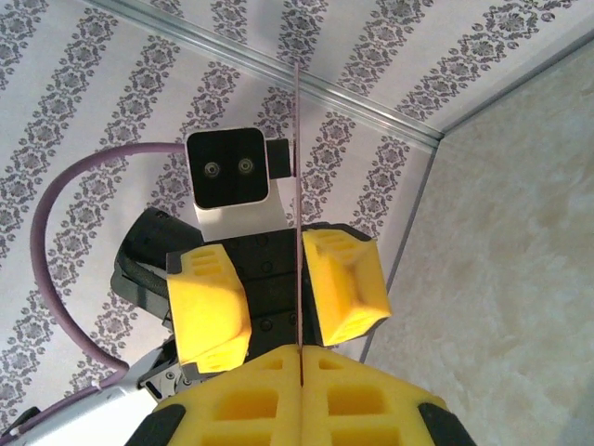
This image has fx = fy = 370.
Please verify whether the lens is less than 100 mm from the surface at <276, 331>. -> Nope
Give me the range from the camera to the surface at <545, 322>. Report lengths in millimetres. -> 328 mm
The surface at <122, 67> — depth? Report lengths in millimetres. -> 744 mm
